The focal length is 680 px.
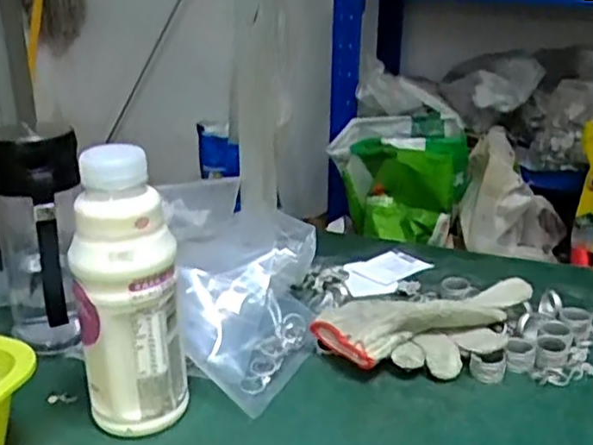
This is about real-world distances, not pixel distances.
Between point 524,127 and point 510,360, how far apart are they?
4.892ft

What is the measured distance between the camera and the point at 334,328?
55.0cm

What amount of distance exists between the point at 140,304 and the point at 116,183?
3.08 inches

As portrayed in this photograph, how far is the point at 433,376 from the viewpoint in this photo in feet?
1.738

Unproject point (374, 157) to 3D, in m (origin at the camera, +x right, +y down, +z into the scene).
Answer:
(0.193, -0.161, 1.678)

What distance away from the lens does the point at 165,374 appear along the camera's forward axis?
468 mm

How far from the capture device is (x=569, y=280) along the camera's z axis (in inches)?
26.58

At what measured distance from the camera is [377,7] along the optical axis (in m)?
1.979

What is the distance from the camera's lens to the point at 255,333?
58.1cm

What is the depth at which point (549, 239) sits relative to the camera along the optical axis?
174.5 cm

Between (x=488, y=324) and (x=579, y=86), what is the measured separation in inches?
42.16

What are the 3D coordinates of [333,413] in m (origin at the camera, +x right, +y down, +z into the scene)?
(0.028, 0.140, 0.498)

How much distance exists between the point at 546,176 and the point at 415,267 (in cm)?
112.4

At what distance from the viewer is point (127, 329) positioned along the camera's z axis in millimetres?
443

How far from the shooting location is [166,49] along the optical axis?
2077mm

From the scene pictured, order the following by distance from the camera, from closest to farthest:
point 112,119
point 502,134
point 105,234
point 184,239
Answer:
1. point 105,234
2. point 184,239
3. point 502,134
4. point 112,119

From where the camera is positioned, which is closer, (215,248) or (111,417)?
(111,417)

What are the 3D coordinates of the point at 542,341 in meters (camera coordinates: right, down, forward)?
(0.204, 0.098, 0.555)

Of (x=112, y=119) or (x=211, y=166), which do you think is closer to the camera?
(x=211, y=166)

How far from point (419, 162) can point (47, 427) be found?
1239 millimetres

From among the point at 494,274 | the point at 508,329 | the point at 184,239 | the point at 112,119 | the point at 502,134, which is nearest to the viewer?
the point at 508,329

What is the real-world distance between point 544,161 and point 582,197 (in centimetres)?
16.5

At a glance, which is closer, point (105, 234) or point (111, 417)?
point (105, 234)
